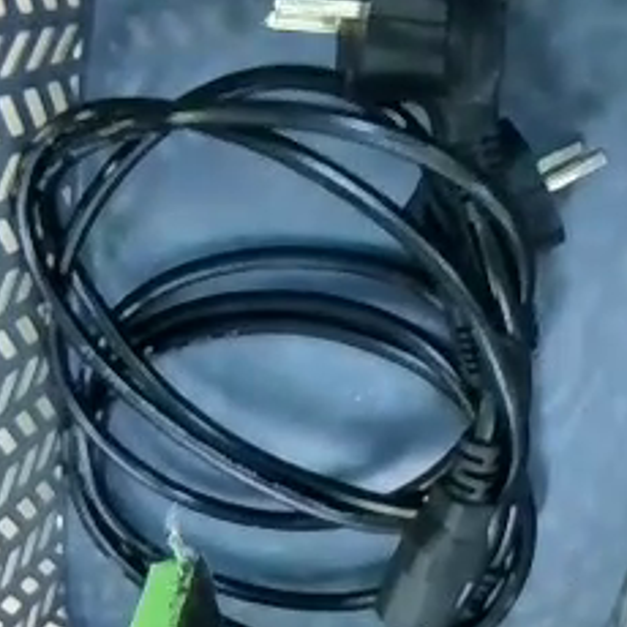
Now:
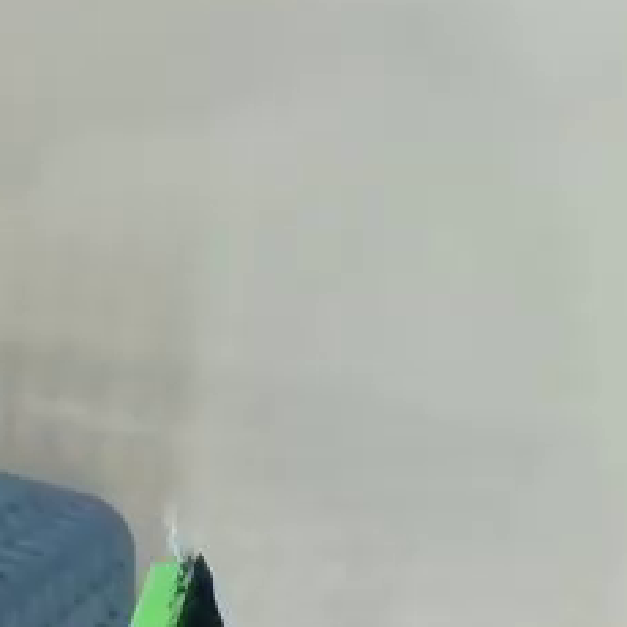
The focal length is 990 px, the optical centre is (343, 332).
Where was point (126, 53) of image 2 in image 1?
out of view
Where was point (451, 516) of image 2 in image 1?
out of view
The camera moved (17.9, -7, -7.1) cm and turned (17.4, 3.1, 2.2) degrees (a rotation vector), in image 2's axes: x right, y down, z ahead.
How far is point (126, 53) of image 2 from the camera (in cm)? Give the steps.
Match in image 1: out of view, so can't triangulate
Depth by eye ≈ 31.2 cm
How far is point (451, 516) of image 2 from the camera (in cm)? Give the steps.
Match in image 1: out of view, so can't triangulate
Depth by eye ≈ 30.9 cm
